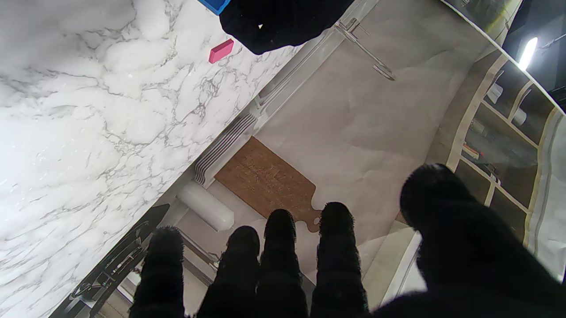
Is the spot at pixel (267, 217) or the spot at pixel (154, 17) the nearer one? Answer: The spot at pixel (154, 17)
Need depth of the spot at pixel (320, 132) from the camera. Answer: 74.6 centimeters
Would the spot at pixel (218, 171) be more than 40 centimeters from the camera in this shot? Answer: Yes
